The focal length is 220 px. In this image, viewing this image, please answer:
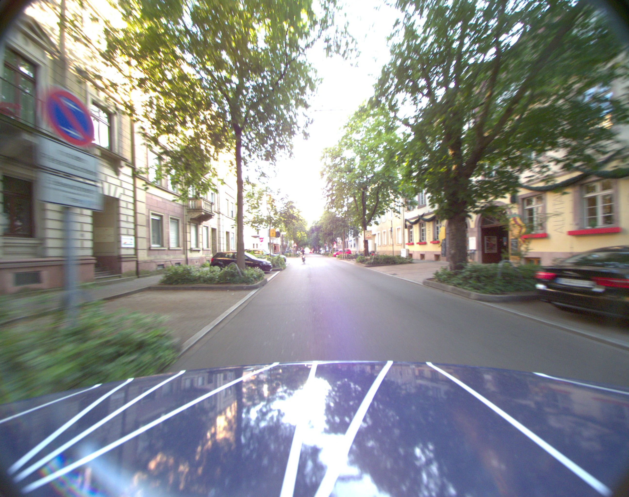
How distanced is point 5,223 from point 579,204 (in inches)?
796

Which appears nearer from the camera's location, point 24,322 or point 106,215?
point 24,322

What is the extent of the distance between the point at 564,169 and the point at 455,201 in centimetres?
252

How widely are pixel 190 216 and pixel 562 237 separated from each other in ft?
67.4

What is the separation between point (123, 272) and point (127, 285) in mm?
843

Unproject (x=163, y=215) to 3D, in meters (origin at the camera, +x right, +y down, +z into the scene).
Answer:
(-9.07, -2.12, 13.17)

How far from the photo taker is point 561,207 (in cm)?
972

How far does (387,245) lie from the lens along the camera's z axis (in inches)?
1214

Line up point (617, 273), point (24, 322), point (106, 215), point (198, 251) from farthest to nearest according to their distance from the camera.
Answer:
point (198, 251)
point (106, 215)
point (617, 273)
point (24, 322)

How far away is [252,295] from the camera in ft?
27.6

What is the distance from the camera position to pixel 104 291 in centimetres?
826

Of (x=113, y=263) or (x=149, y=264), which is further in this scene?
(x=149, y=264)

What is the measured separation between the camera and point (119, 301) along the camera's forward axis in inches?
281

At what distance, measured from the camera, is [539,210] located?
11.1 metres

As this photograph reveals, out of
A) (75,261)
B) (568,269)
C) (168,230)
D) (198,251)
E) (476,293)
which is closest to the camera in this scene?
(568,269)

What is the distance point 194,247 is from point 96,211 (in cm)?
716

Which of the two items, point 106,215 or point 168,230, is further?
point 168,230

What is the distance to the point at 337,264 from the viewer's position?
72.6ft

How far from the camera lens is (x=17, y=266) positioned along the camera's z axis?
6393mm

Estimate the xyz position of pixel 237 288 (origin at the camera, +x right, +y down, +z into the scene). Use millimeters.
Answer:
(-3073, 1473, 8730)

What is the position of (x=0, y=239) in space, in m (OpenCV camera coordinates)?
(-9.03, -0.32, 6.34)

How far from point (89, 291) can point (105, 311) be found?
3.26m

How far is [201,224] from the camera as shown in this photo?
677 inches
